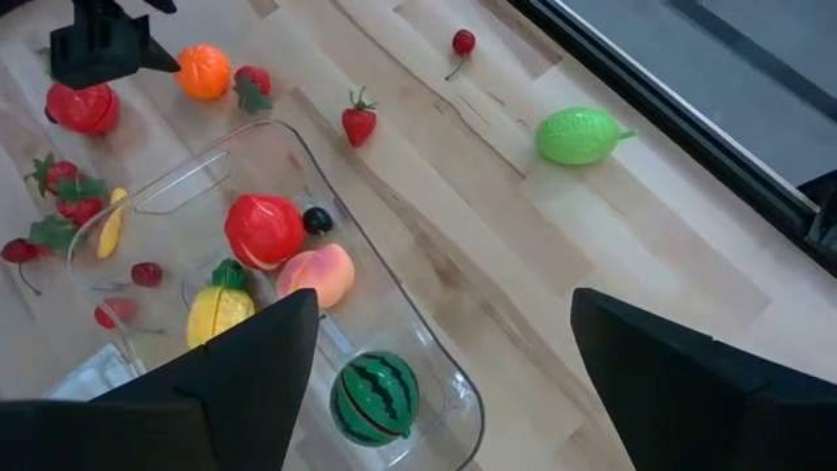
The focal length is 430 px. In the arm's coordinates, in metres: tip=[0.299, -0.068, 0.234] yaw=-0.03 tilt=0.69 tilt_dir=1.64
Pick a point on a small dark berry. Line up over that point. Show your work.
Small dark berry: pixel (315, 220)
Spot straight below the gripper: (454, 355)
Offset right in the picture ≈ -0.114 m
Offset up in the picture ≈ 0.111 m
Picture right, in the arm's axes = (cos(yaw), sin(yaw)) = (cos(-0.03), sin(-0.03)) = (1.000, -0.030)
Picture up, in the arm's axes = (-sin(yaw), cos(yaw)) = (0.030, 1.000)
Move = offset right * picture right + offset up * picture up = -0.114 * (1.000, -0.030) + 0.111 * (0.030, 1.000) = (-0.111, 0.114) m
Goal = tip + move = (0.299, -0.068) + (-0.111, 0.114) = (0.188, 0.046) m
Distance to move = sqrt((-0.111)^2 + 0.114^2) = 0.159 m
Already lined up (within 0.02 m)? 0.159 >= 0.02, so no
